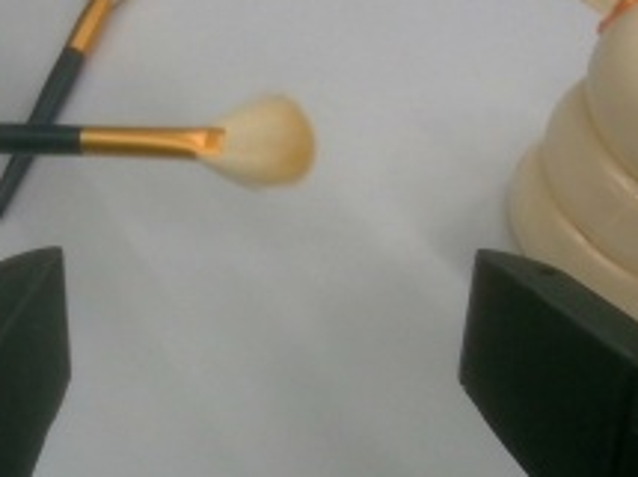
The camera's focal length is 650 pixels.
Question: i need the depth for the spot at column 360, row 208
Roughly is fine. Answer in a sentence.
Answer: Seen from the camera, the spot at column 360, row 208 lies at a depth of 0.29 meters.

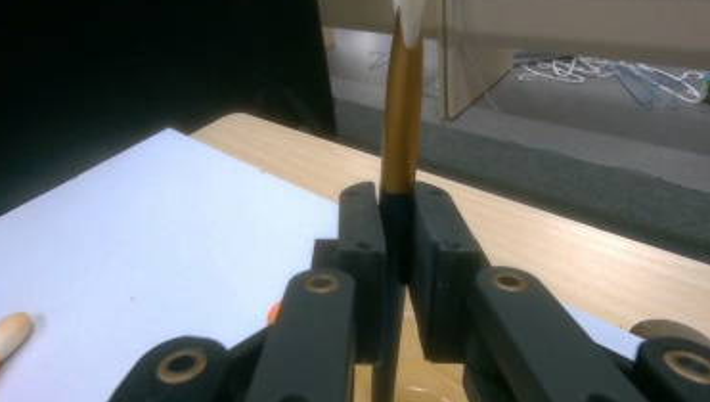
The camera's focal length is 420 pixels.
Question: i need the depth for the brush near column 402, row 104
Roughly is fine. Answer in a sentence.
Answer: Seen from the camera, the brush near column 402, row 104 lies at a depth of 0.09 meters.

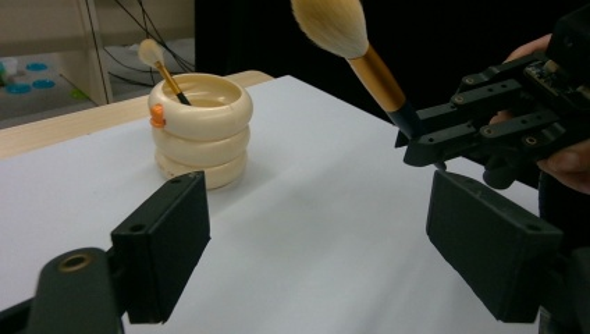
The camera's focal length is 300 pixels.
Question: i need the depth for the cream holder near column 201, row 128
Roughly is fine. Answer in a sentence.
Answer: Seen from the camera, the cream holder near column 201, row 128 lies at a depth of 0.27 meters.

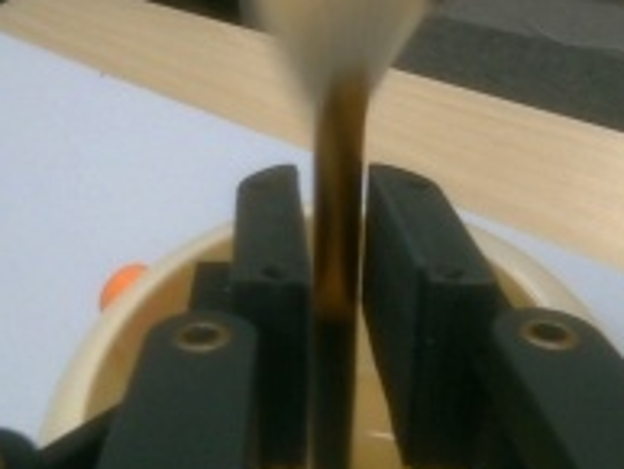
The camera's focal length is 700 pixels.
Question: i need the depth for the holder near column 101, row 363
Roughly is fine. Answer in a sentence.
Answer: Seen from the camera, the holder near column 101, row 363 lies at a depth of 0.10 meters.

